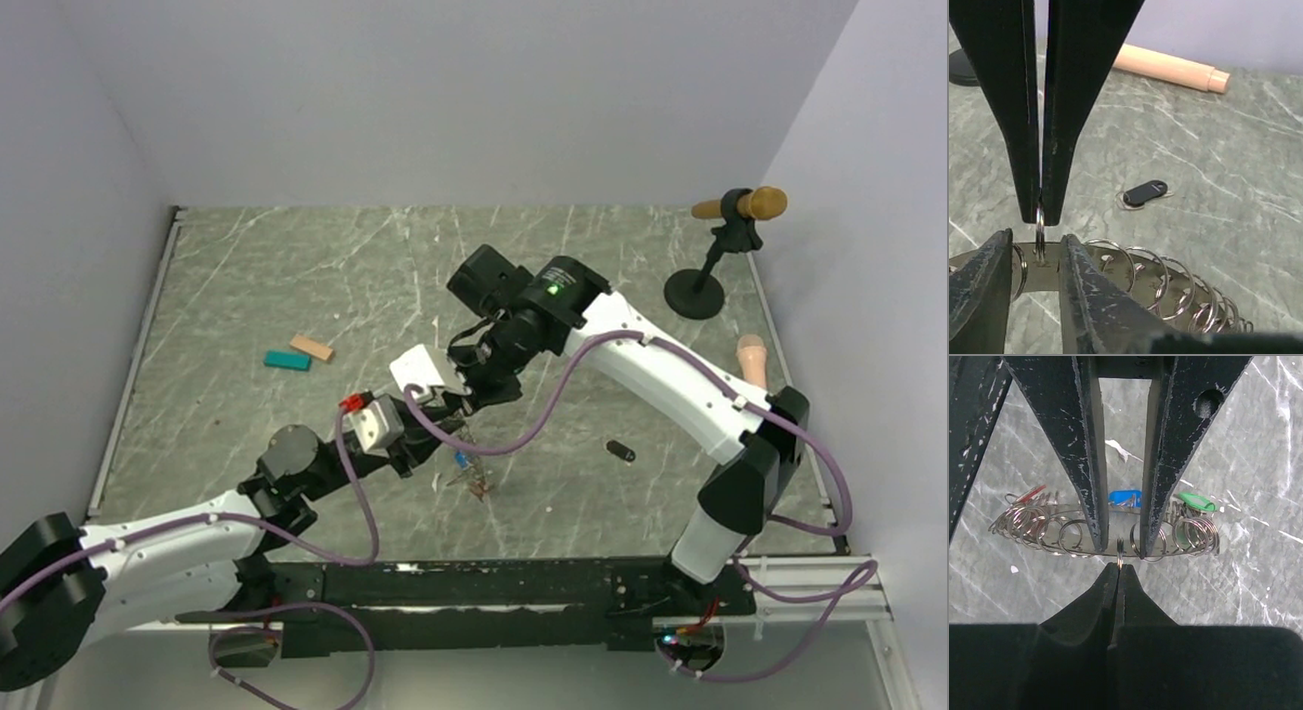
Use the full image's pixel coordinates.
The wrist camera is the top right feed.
(1) Estimate depth: the black key near [1143, 191].
(A) 487 centimeters
(B) 47 centimeters
(C) 103 centimeters
(D) 223 centimeters
Solution: B
(2) What's the range from the camera to the surface at [976, 13]?
(A) 9 centimeters
(B) 6 centimeters
Solution: A
(3) Of the surface at [1255, 97] and the surface at [990, 244], which is a longer way from the camera?
(A) the surface at [990, 244]
(B) the surface at [1255, 97]
Solution: B
(4) Okay, the surface at [1024, 96] versus the surface at [1222, 120]: which one's closer to the camera?
(A) the surface at [1024, 96]
(B) the surface at [1222, 120]
Solution: A
(5) Tell me how far into the scene the surface at [1000, 0] sits, measured from the camera.
(A) 9 centimeters
(B) 6 centimeters
(C) 13 centimeters
(D) 4 centimeters
Solution: A
